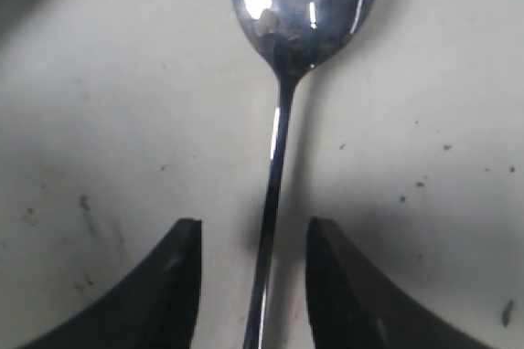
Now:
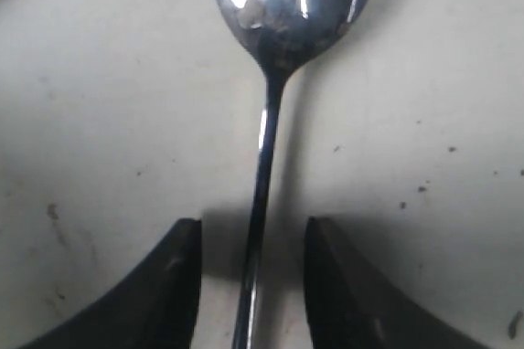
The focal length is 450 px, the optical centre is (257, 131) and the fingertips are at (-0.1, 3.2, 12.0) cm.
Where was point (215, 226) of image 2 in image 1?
[232, 215]
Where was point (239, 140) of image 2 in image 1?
[253, 137]
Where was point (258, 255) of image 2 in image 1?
[271, 241]
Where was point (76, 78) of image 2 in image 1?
[107, 80]
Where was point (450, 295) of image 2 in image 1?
[446, 286]
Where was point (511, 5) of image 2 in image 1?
[498, 16]
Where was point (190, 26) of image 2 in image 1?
[211, 34]
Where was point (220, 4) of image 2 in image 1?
[239, 15]
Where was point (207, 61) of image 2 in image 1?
[225, 66]
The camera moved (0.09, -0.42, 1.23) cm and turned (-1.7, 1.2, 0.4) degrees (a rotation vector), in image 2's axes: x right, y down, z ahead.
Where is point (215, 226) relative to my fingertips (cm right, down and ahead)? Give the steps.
Match in image 1: (232, 215)
Lens distortion: small
Corrected for the turn = (232, 215) rotated by (1.7, -1.2, -0.4) degrees = (223, 202)
Disparity in y = 202 - 226 = -24 px
Pixels from centre = 202 - 131 = 71 px
Depth = (focal length × move down - pixels from centre × move ahead) / disparity = (450 × (-0.42) - 71 × 1.23) / (-24) = (-189 - 87.33) / (-24) = -276.33 / (-24) = 11.5 cm
Right of the camera = (x - centre x) × depth / focal length = (215 - 257) × 11.5 / 450 = -1.1 cm
Down from the camera = (y - centre y) × depth / focal length = (226 - 131) × 11.5 / 450 = 2.4 cm
From the fingertips = (right, down, depth) - fingertips = (-1.1, 2.4, 11.5) - (-0.1, 3.2, 12.0) = (-1.0, -0.8, -0.5) cm
Would closing now pinch that exact spot? yes
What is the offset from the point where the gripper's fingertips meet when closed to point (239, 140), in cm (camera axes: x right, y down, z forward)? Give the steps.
Match in image 1: (253, 137)
Lens distortion: small
Corrected for the turn = (253, 137) rotated by (1.7, -1.2, -0.4) degrees = (244, 124)
Disparity in y = 124 - 140 = -16 px
Pixels from centre = 124 - 131 = -7 px
Depth = (focal length × move down - pixels from centre × move ahead) / disparity = (450 × (-0.42) - (-7) × 1.23) / (-16) = (-189 - (-8.61)) / (-16) = -180.39 / (-16) = 11.3 cm
Right of the camera = (x - centre x) × depth / focal length = (239 - 257) × 11.3 / 450 = -0.5 cm
Down from the camera = (y - centre y) × depth / focal length = (140 - 131) × 11.3 / 450 = 0.2 cm
From the fingertips = (right, down, depth) - fingertips = (-0.5, 0.2, 11.3) - (-0.1, 3.2, 12.0) = (-0.4, -3.0, -0.7) cm
Would closing now pinch that exact spot? no
